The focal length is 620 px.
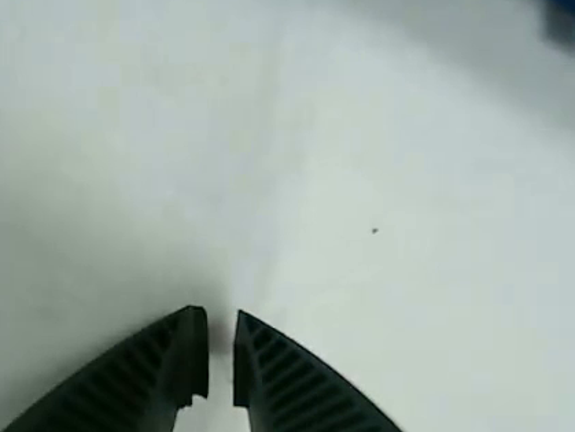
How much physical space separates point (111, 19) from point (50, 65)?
0.014m

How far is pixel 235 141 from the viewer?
12.3 cm

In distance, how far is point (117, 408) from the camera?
0.095m

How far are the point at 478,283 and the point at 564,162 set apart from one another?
0.117 ft

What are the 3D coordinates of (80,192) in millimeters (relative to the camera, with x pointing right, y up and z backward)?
(-39, 4, -113)

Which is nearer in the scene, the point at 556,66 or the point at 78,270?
the point at 78,270

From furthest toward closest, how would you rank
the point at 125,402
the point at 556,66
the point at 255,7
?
the point at 556,66 > the point at 255,7 > the point at 125,402

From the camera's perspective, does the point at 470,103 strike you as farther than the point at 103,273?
Yes

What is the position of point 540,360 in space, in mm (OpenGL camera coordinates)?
(60, -35, -152)

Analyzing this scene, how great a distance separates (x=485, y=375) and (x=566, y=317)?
26 millimetres

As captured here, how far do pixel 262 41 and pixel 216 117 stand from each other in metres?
0.018

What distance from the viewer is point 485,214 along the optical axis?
0.475ft

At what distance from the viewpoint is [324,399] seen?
0.100 metres

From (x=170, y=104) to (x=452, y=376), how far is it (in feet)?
0.286

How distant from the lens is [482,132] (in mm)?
143

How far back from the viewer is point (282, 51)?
126 millimetres

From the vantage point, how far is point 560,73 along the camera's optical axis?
15.0 centimetres

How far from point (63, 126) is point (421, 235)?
7.8 centimetres

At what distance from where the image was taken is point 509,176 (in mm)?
146

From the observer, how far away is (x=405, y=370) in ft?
0.457

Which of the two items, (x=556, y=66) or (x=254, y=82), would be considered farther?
(x=556, y=66)

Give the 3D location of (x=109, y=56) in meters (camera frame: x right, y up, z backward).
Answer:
(-0.033, 0.029, -0.114)

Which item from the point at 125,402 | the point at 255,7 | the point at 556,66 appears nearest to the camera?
the point at 125,402
